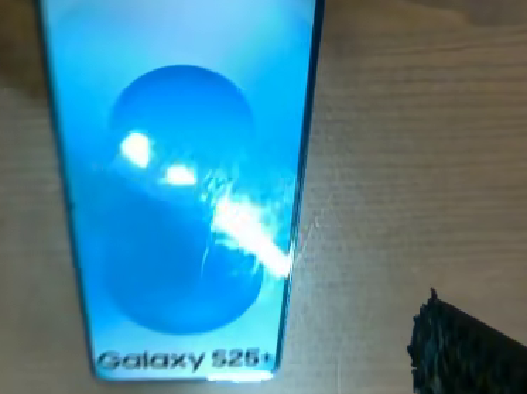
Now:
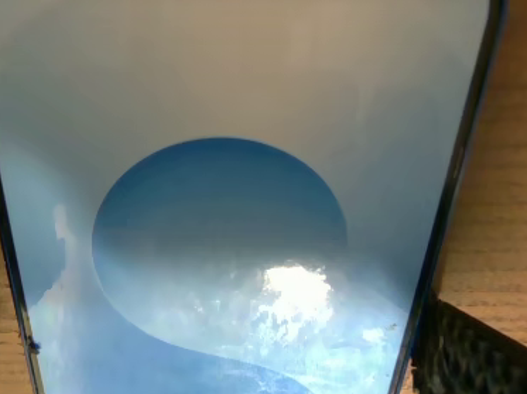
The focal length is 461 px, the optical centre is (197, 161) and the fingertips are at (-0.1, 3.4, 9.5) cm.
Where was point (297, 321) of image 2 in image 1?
[230, 181]
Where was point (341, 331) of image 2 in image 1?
[258, 186]
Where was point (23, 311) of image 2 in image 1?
[66, 181]
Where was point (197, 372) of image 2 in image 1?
[177, 217]
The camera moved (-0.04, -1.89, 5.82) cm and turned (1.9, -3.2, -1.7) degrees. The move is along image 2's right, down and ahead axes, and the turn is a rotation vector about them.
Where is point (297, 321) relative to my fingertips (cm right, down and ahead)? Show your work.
In image 1: (230, 181)
Lens distortion: small
Without the rotation = (230, 181) rotated by (-1.9, 3.2, 1.7) degrees = (255, 198)
Shift in y = 198 - 321 = -123 px
Pixels from centre = 198 - 161 = 37 px
Depth = (focal length * move down - pixels from centre * move ahead) / shift = (461 * (-1.89) - 37 * 5.82) / (-123) = (-871.29 - 215.34) / (-123) = -1086.63 / (-123) = 8.8 cm
Right of the camera = (x - centre x) * depth / focal length = (297 - 197) * 8.8 / 461 = 1.9 cm
Down from the camera = (y - centre y) * depth / focal length = (321 - 161) * 8.8 / 461 = 3.1 cm
Offset = (right, down, depth) - fingertips = (1.9, 3.1, 8.8) - (-0.1, 3.4, 9.5) = (2.0, -0.3, -0.7) cm
Between the fingers? maybe
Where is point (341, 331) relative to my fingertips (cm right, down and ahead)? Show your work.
In image 1: (258, 186)
Lens distortion: small
Without the rotation = (258, 186) rotated by (-1.9, 3.2, 1.7) degrees = (284, 204)
Shift in y = 204 - 331 = -127 px
Pixels from centre = 204 - 161 = 43 px
Depth = (focal length * move down - pixels from centre * move ahead) / shift = (461 * (-1.89) - 43 * 5.82) / (-127) = (-871.29 - 250.26) / (-127) = -1121.55 / (-127) = 8.8 cm
Right of the camera = (x - centre x) * depth / focal length = (341 - 197) * 8.8 / 461 = 2.7 cm
Down from the camera = (y - centre y) * depth / focal length = (331 - 161) * 8.8 / 461 = 3.2 cm
Offset = (right, down, depth) - fingertips = (2.7, 3.2, 8.8) - (-0.1, 3.4, 9.5) = (2.8, -0.2, -0.7) cm
Between the fingers? maybe
